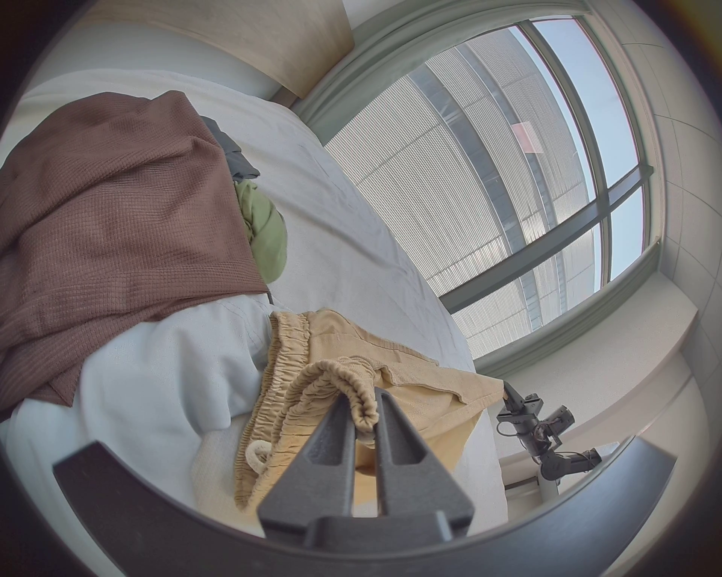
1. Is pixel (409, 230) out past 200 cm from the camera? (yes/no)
No
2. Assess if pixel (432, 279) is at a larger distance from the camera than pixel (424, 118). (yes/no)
Yes
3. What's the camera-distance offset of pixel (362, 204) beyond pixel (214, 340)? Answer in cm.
~71.6 cm
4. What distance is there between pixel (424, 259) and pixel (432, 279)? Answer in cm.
~17.6 cm
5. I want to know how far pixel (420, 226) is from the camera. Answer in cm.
~115.2 cm
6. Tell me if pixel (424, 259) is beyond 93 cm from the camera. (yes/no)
Yes
